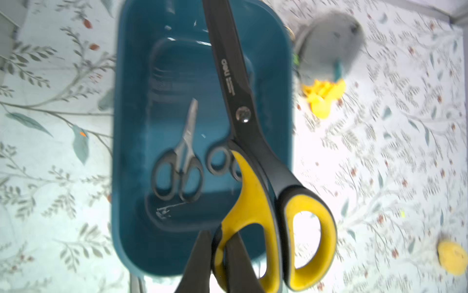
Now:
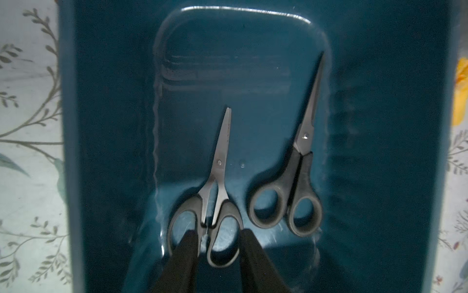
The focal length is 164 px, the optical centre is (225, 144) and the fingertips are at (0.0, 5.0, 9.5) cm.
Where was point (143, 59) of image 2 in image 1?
[144, 64]
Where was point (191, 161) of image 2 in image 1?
[168, 133]
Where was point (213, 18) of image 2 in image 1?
[185, 46]
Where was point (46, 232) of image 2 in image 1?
[61, 177]
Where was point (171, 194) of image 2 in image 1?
[155, 152]
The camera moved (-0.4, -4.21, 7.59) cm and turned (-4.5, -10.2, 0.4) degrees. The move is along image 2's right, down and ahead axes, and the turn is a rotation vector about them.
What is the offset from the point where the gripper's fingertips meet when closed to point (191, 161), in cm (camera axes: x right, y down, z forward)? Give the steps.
In image 1: (168, 133)
Lens distortion: small
With the camera's turn undone = (168, 133) rotated by (4.5, 10.2, -0.4) degrees = (199, 121)
Disparity in y = 121 - 161 = -40 px
Pixels from centre = 121 - 144 = -23 px
Depth = (focal length × move down - pixels from centre × move ahead) / disparity = (164 × (-4.21) - (-23) × 7.59) / (-40) = (-690.44 - (-174.57)) / (-40) = -515.87 / (-40) = 12.9 cm
Right of the camera = (x - centre x) × depth / focal length = (191 - 225) × 12.9 / 164 = -2.7 cm
Down from the camera = (y - centre y) × depth / focal length = (161 - 144) × 12.9 / 164 = 1.3 cm
Offset = (right, down, depth) - fingertips = (-2.7, 1.3, 12.9) - (0.0, 5.0, 9.5) = (-2.7, -3.7, 3.4) cm
Between the fingers? no
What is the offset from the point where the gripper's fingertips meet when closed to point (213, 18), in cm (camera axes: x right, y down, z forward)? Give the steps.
In image 1: (185, 46)
Lens distortion: small, but non-square pixels can throw off triangulation
Estimated depth ≈ 11.5 cm
Right of the camera ≈ -0.8 cm
Down from the camera ≈ -8.3 cm
Offset = (right, down, depth) - fingertips = (-0.8, -8.3, 11.5) - (0.0, 5.0, 9.5) = (-0.8, -13.3, 2.0) cm
Between the fingers? no
